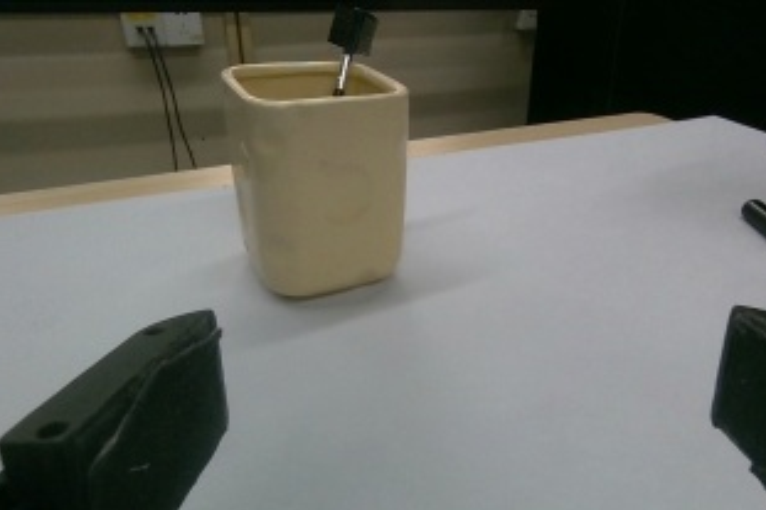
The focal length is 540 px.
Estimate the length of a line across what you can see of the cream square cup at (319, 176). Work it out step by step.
Physical size ≈ 13.2 cm
Opposite edges: (314, 63), (326, 292)
Size in pixels = √((326 − 314)² + (292 − 63)²) = 229 px
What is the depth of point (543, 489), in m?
0.204
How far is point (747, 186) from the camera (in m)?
0.479
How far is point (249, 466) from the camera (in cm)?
20.5
